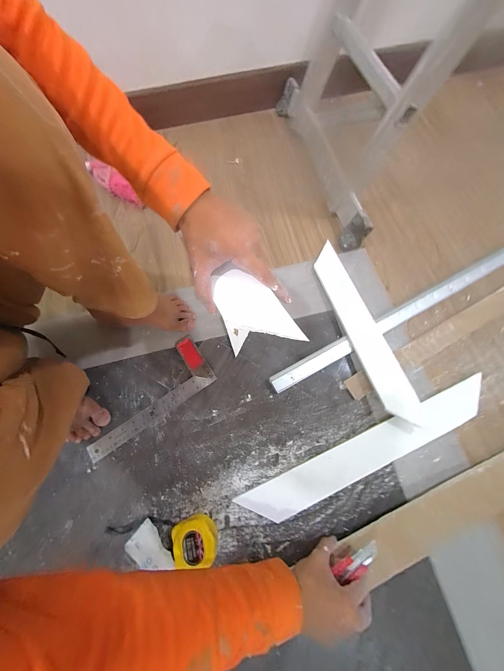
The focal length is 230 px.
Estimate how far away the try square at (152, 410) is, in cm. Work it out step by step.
Edge pixels: (86, 448), (206, 362)
Real size: about 33.4 cm
Size in pixels = sqrt((206 - 86)^2 + (448 - 362)^2) = 148 px
Distance = focal length * real size / size in pixels = 230 * 33.4 / 148 = 51.9 cm
